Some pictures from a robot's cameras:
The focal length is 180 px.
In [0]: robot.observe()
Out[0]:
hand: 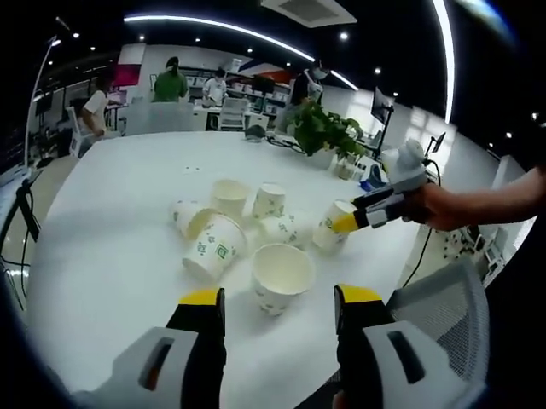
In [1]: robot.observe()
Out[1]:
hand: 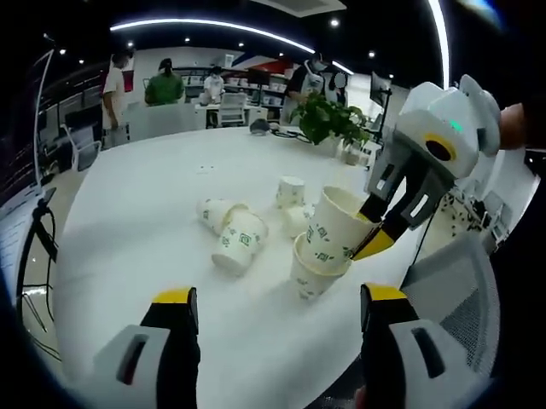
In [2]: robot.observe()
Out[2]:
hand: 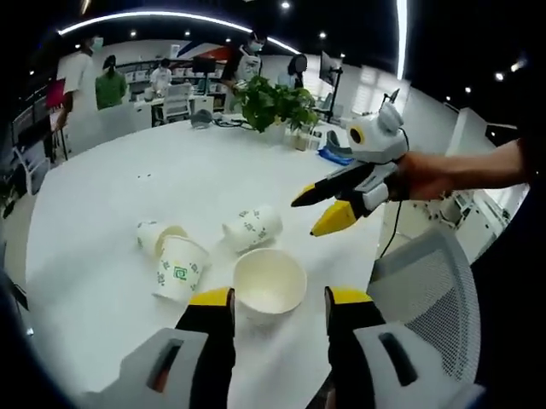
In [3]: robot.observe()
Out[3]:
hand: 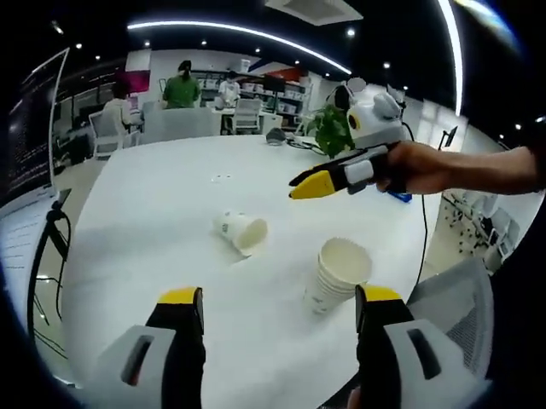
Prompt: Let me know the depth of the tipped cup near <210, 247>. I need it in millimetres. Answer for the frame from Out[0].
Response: 224 millimeters

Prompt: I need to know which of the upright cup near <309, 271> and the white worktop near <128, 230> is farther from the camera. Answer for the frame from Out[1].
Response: the white worktop

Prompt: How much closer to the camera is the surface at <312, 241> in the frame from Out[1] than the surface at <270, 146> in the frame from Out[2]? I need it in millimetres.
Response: 588 millimeters

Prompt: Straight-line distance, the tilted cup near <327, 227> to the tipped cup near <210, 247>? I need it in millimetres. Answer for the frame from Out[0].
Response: 212 millimeters

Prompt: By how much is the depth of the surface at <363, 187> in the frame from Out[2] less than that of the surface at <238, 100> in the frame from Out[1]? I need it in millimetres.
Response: 2490 millimeters

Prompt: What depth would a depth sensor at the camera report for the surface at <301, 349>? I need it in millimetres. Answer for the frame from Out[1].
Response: 177 millimeters

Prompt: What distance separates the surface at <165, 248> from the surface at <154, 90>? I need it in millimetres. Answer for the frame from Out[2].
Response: 3817 millimeters

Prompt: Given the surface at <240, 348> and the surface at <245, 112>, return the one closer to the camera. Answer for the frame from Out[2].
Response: the surface at <240, 348>

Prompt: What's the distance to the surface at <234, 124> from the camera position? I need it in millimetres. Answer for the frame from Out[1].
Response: 2792 millimeters

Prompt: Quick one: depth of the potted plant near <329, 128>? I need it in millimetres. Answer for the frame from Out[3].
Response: 749 millimeters

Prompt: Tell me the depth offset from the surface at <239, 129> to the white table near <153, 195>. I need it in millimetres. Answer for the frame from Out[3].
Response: -2358 millimeters

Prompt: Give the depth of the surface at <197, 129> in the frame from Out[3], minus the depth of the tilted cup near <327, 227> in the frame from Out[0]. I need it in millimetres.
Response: 635 millimeters

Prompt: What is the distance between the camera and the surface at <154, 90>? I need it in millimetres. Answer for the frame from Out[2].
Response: 2348 millimeters

